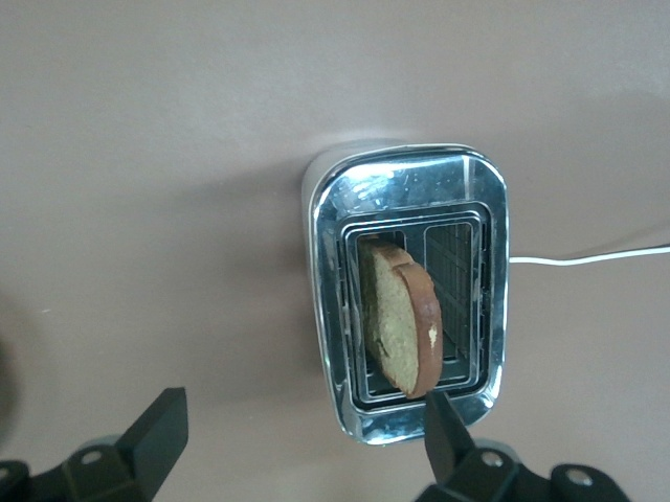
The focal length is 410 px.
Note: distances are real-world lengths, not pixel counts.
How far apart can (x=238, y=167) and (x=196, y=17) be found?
153mm

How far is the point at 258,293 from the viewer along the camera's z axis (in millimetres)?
489

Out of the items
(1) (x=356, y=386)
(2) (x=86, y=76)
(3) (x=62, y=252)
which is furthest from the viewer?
(3) (x=62, y=252)

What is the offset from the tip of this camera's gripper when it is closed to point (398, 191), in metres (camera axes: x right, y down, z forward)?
(0.054, -0.103, 0.125)

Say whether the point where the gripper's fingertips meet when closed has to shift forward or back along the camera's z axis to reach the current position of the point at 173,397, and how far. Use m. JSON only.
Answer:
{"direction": "back", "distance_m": 0.022}

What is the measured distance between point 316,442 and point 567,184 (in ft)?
1.556

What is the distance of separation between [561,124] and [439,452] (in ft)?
1.546

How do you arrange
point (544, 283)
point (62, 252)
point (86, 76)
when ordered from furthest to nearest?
point (544, 283) > point (62, 252) > point (86, 76)

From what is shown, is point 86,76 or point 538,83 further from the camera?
point 538,83

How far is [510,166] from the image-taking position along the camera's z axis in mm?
485

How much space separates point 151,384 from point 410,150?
42.9 cm

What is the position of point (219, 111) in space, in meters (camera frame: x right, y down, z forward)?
(-0.126, -0.150, 0.428)

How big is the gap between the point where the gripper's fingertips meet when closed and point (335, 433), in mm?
439

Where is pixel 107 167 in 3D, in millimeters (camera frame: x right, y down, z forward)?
(-246, -91, 429)

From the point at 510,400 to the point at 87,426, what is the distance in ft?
1.873

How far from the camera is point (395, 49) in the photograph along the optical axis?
17.05 inches

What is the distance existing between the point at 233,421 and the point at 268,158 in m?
0.345

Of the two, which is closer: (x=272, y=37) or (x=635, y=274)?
(x=272, y=37)

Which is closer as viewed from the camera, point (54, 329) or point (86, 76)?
point (86, 76)

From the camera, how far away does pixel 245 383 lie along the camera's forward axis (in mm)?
519

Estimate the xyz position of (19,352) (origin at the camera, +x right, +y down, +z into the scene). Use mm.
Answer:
(-374, 118, 472)

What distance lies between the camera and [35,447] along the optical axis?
507 mm

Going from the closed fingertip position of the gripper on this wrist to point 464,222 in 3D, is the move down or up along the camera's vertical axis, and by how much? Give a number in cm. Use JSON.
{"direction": "up", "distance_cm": 8.3}

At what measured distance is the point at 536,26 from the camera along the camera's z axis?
445mm

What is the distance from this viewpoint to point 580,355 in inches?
22.60

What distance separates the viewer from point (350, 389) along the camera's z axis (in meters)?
0.328

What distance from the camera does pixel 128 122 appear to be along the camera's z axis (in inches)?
16.54
